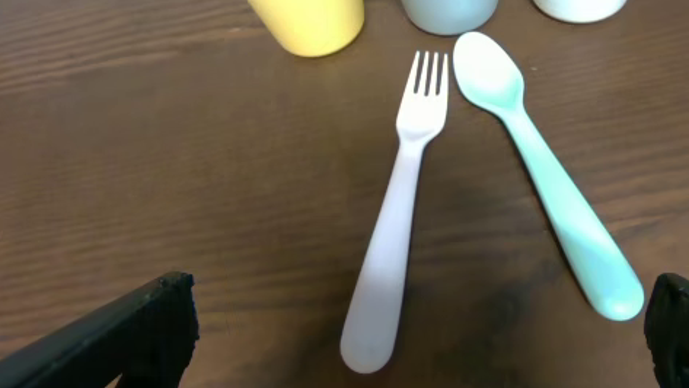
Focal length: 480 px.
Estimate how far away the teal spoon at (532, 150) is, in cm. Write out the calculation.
True size ≈ 16.5 cm
Opposite edges: (462, 35), (633, 317)
Size in pixels = √((633 - 462)² + (317 - 35)²) = 330 px
Depth = focal length · true size / size in pixels = 480 · 16.5 / 330 = 24.0 cm
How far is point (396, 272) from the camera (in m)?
0.208
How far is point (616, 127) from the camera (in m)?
0.235
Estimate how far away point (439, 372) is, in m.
0.187
